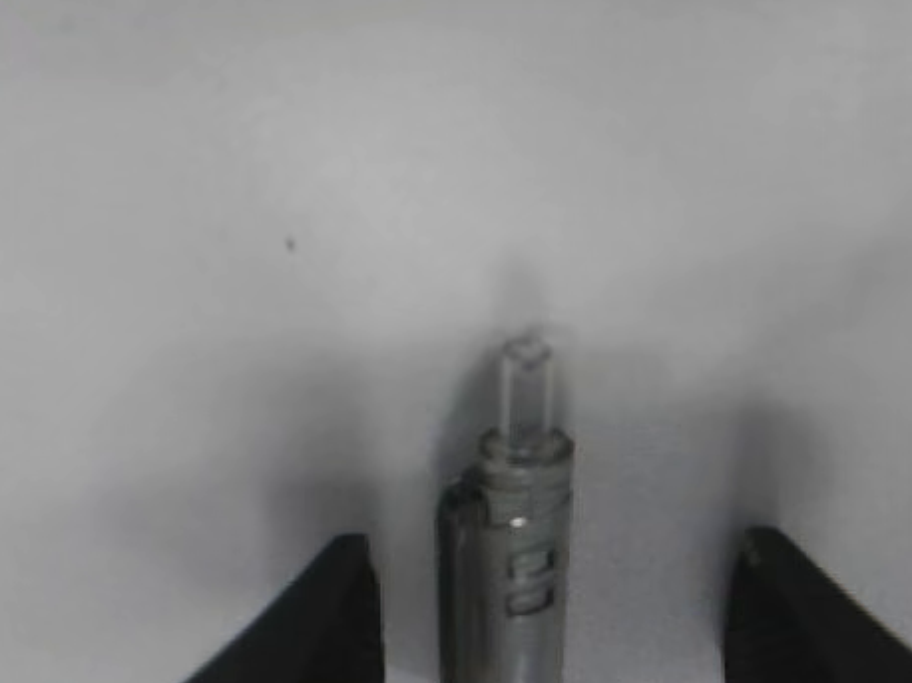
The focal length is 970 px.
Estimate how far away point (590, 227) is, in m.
0.107
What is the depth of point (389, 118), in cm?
10.4
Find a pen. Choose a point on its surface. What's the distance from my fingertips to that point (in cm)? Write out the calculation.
Where the fingertips would meet: at (548, 559), depth ≈ 12.1 cm
Pen: at (516, 654), depth ≈ 11.5 cm
Forward = object depth - fingertip depth = 11.5 - 12.1 = -0.6 cm
Right of the fingertips ≈ -0.4 cm
Down from the fingertips ≈ 1.0 cm
Distance = sqrt(forward^2 + right^2 + down^2) = sqrt((-0.6)^2 + (-0.4)^2 + 1.0^2) = 1.2 cm
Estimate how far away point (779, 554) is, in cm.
10.8
